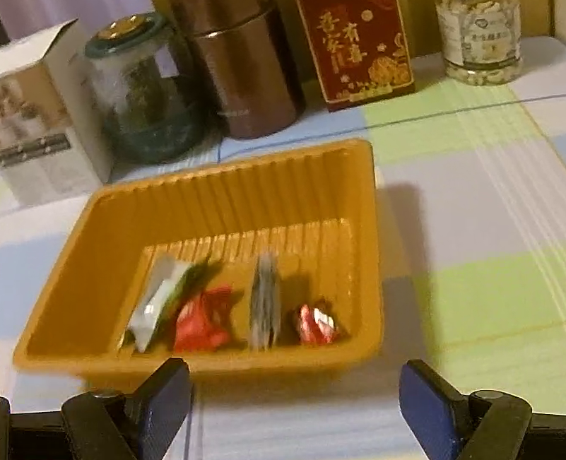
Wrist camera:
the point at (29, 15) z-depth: 1397 millimeters
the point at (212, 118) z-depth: 627 millimeters
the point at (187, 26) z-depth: 541 millimeters
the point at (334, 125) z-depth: 587 millimeters
